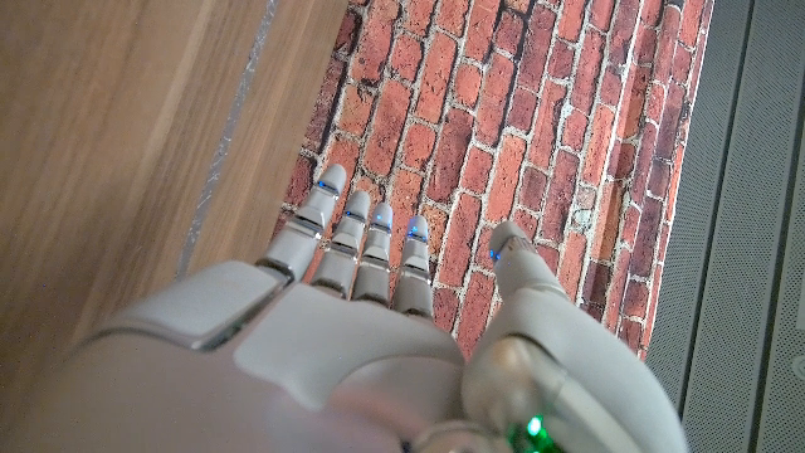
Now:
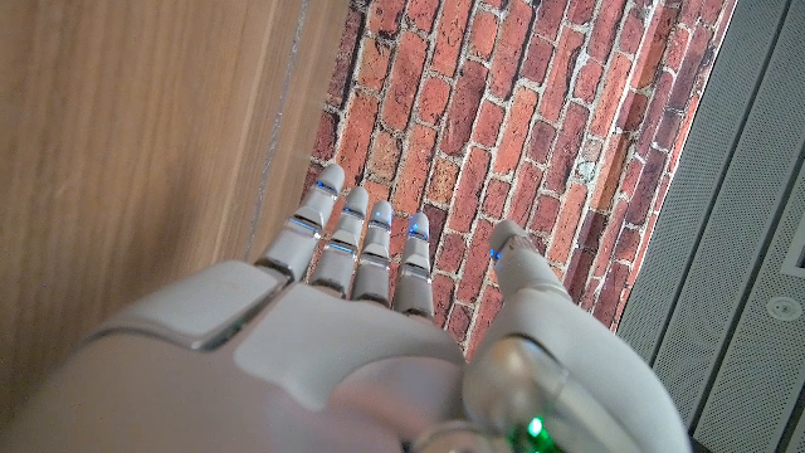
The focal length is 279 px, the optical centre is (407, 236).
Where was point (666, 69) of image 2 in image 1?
[648, 120]
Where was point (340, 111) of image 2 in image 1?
[317, 155]
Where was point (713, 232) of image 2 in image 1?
[715, 284]
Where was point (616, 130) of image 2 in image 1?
[608, 178]
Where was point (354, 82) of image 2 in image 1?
[334, 127]
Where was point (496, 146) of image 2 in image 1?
[486, 193]
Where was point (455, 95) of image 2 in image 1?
[441, 141]
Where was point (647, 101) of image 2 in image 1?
[634, 150]
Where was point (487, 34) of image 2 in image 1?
[471, 84]
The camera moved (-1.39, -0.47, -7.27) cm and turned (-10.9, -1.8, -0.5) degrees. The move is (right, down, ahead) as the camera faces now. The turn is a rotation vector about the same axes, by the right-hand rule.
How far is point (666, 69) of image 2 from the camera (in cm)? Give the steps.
Match in image 1: (648, 120)
Lens distortion: small, but non-square pixels can throw off triangulation
Depth by eye ≈ 65.8 cm
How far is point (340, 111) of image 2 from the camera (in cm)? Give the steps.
Match in image 1: (317, 155)
Lens distortion: small, but non-square pixels can throw off triangulation
Depth by eye ≈ 56.6 cm
